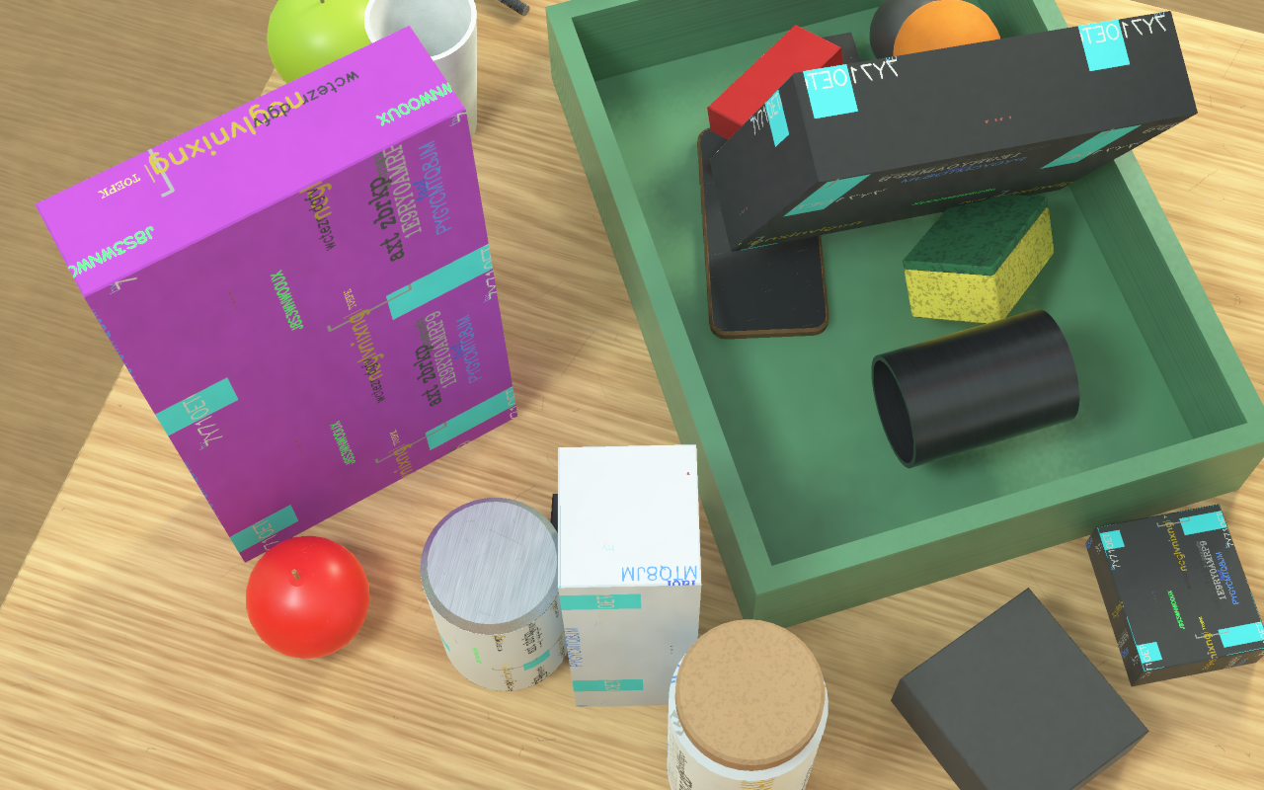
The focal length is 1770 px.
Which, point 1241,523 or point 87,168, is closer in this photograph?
point 1241,523

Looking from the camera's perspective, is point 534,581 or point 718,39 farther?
point 718,39

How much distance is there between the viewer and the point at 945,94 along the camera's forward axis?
90.6 cm

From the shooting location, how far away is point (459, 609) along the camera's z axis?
2.915 feet

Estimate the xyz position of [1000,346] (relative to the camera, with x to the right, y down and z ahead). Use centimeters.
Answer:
(20.0, -2.7, 96.3)

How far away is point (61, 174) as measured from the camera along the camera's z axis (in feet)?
7.127

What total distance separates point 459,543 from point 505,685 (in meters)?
0.107

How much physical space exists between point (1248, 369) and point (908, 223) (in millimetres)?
222

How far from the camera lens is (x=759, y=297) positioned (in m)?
1.075

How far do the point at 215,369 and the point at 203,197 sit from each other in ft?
0.358

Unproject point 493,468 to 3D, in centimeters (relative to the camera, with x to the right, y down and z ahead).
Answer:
(-8.2, 4.3, 104.1)

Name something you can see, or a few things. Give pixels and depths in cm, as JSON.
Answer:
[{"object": "jar", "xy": [746, 710], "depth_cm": 82.0}]

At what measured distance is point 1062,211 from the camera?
1108 millimetres

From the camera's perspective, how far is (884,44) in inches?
44.04

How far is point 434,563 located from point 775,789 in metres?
0.205

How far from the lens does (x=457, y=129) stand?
77.8 centimetres

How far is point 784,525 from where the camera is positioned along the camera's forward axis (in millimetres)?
1020
